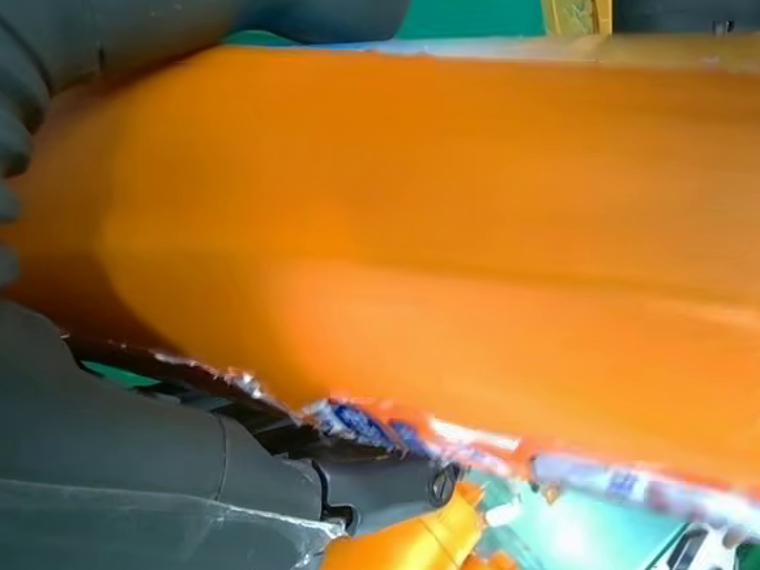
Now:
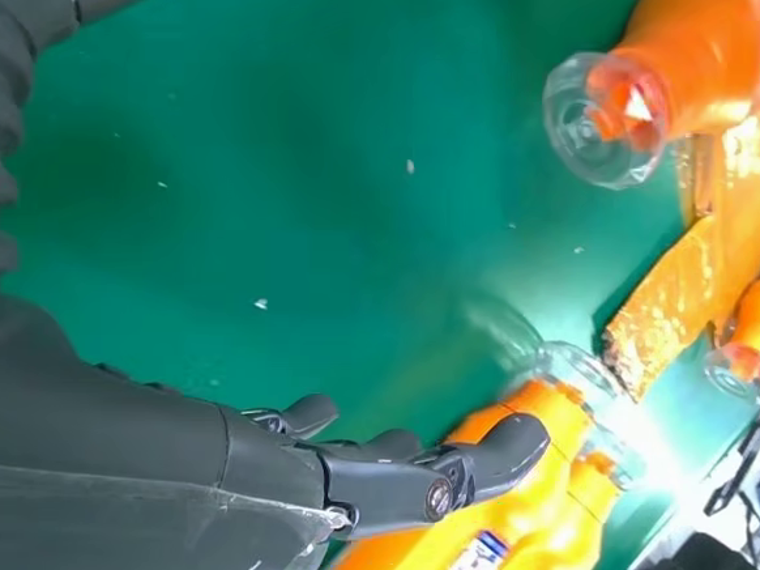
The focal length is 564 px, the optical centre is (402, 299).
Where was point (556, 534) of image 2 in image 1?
out of view
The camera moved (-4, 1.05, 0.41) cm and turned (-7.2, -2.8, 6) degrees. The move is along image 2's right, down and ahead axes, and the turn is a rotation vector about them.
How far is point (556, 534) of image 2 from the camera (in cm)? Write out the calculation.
Same point in image 1: out of view, so can't triangulate
Estimated depth ≈ 40.2 cm
